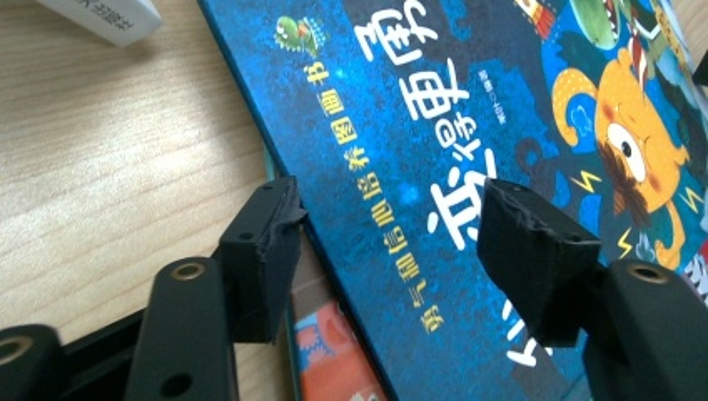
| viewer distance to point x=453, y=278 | 12.7 centimetres |
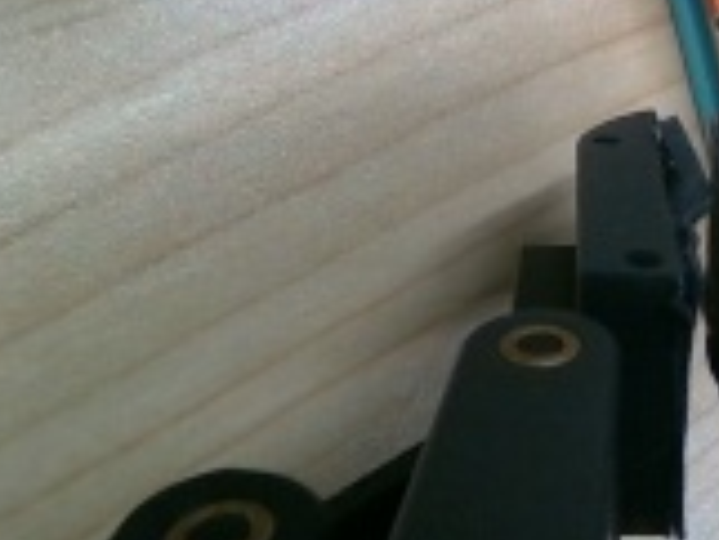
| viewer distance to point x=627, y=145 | 9.2 centimetres |
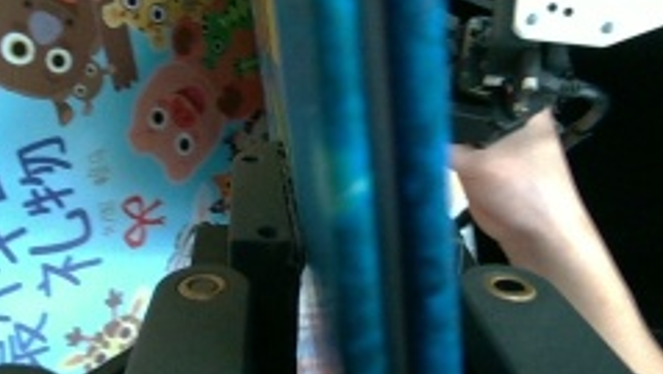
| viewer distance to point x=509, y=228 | 37.8 centimetres |
